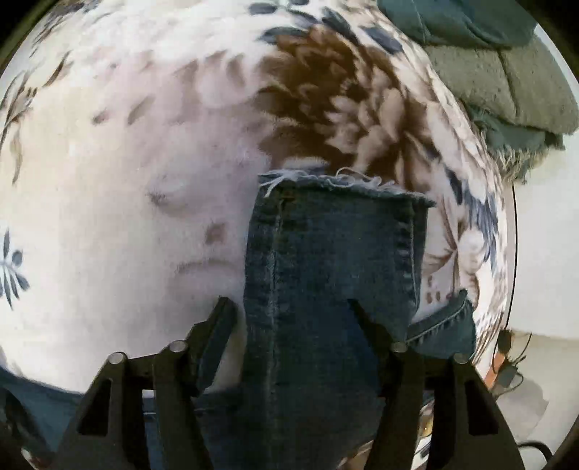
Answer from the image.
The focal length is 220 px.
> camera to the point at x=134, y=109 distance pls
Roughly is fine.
About 8 cm from the camera.
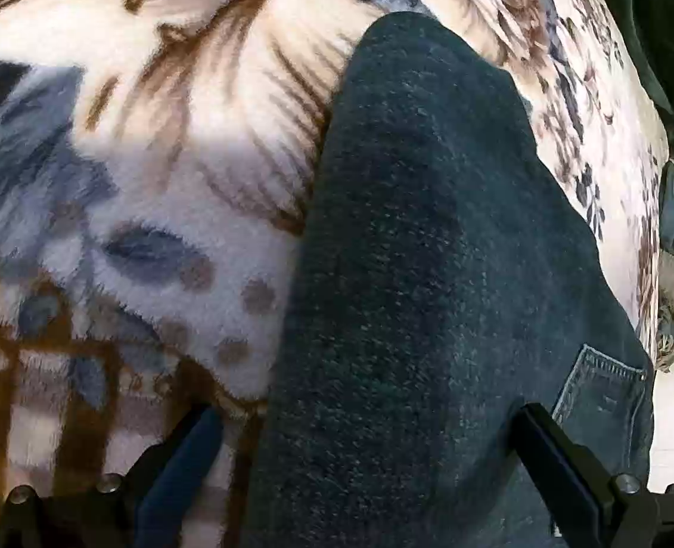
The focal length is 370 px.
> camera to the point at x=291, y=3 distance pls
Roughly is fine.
About 9 cm from the camera.
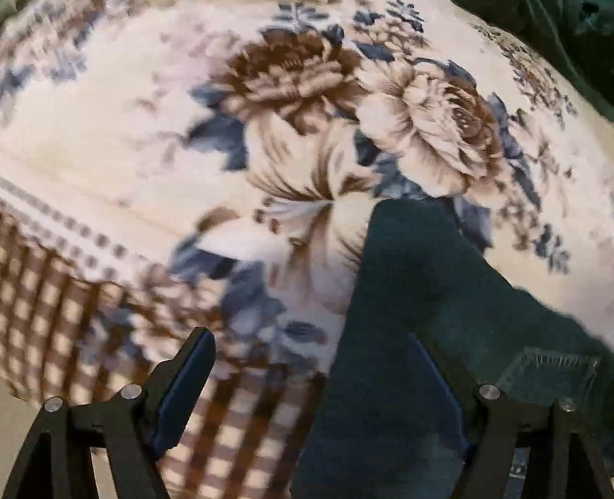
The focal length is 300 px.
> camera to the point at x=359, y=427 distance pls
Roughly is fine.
About 17 cm from the camera.
